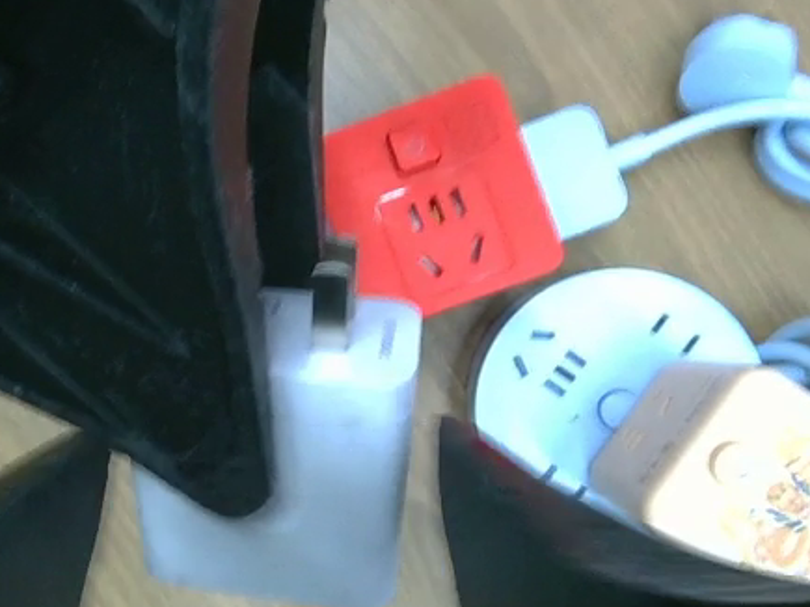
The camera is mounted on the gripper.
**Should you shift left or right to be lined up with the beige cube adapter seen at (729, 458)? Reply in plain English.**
Relative to the gripper, the beige cube adapter seen at (729, 458) is on the right.

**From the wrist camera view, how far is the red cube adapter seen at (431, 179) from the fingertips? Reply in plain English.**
Measured from the fingertips, the red cube adapter seen at (431, 179) is 9.7cm away.

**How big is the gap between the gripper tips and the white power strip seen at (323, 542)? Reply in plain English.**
The distance from the fingertips to the white power strip seen at (323, 542) is 2.3cm.

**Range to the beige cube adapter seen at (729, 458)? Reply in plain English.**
From where the picture was taken, the beige cube adapter seen at (729, 458) is about 19.7cm away.

